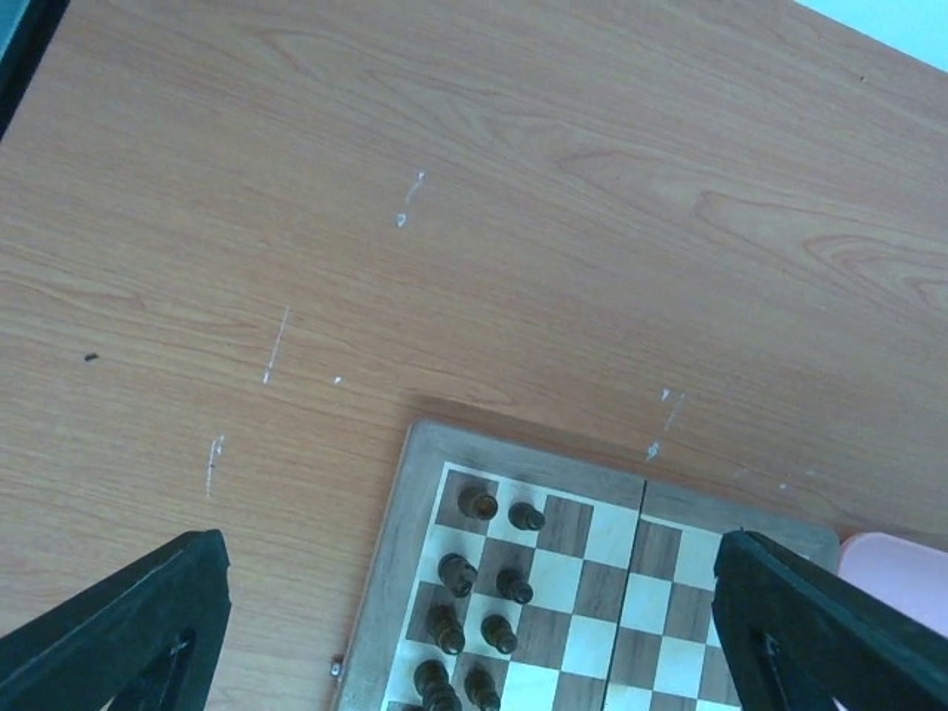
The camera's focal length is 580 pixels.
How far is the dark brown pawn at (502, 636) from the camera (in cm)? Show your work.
True span ≈ 2.1 cm
Opposite edges: (485, 619), (514, 648)
Apparent span = √((514 - 485)² + (648 - 619)²) = 41 px
Distance = focal length × true span / apparent span = 580 × 2.1 / 41 = 29.7 cm
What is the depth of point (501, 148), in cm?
38.3
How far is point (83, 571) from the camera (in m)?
0.298
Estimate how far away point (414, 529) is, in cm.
31.3
